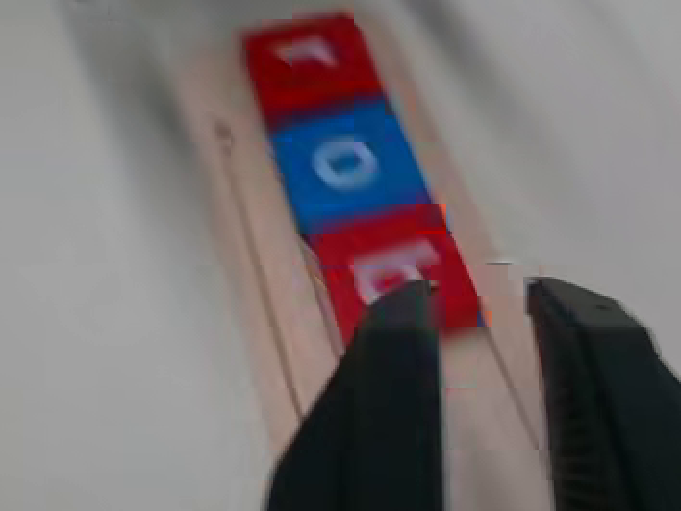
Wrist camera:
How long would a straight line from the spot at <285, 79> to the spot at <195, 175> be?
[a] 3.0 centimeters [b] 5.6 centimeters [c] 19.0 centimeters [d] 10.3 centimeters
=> a
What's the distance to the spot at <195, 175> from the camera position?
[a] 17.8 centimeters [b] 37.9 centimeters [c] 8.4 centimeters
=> a
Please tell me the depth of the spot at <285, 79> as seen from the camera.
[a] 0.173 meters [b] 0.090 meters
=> a
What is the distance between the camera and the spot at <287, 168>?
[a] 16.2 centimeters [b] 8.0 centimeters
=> a
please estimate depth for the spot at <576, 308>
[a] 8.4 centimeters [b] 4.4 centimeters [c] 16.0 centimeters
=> a
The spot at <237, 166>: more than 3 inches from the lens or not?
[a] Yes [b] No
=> a
